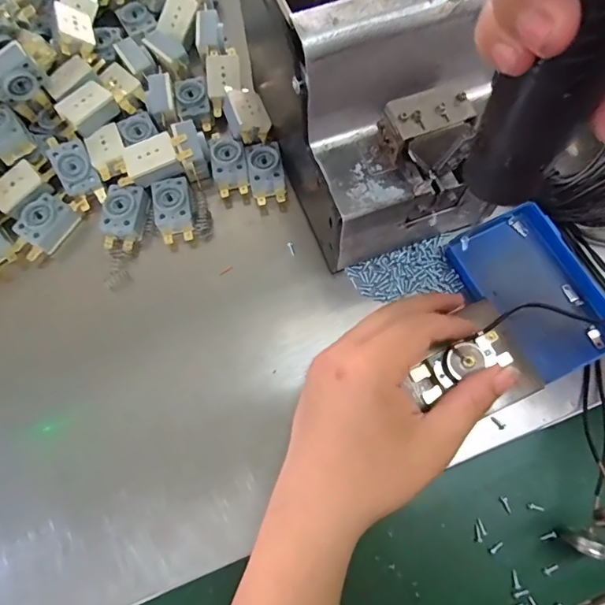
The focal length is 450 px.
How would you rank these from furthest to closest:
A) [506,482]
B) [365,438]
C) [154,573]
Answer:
[506,482] → [154,573] → [365,438]

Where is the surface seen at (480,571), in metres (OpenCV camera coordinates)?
(0.111, 0.168, 0.281)

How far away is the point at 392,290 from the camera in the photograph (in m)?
0.317

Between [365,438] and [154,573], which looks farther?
[154,573]

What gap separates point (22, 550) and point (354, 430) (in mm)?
220

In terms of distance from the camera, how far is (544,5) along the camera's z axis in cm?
12.0

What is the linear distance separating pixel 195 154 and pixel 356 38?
15.9 cm

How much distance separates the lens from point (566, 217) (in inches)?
12.64

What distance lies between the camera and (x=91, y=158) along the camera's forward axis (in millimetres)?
337

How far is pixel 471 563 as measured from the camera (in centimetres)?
28.3

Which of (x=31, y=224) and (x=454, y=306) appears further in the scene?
(x=31, y=224)

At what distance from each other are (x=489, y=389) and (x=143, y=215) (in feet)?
0.860

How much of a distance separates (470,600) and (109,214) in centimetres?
35.0

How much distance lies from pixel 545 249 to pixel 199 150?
26.2 cm

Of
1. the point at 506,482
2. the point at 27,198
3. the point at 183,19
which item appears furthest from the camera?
the point at 183,19

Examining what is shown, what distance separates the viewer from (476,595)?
27.8 centimetres

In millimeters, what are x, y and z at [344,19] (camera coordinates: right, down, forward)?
(20, -134, 213)

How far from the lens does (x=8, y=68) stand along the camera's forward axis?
32.0cm

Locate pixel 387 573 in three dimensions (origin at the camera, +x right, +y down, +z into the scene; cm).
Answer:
(5.3, 17.0, 28.1)

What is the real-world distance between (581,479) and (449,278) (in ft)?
0.520

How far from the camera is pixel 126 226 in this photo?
0.326m

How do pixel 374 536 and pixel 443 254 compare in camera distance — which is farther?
pixel 443 254

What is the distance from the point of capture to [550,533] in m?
0.286
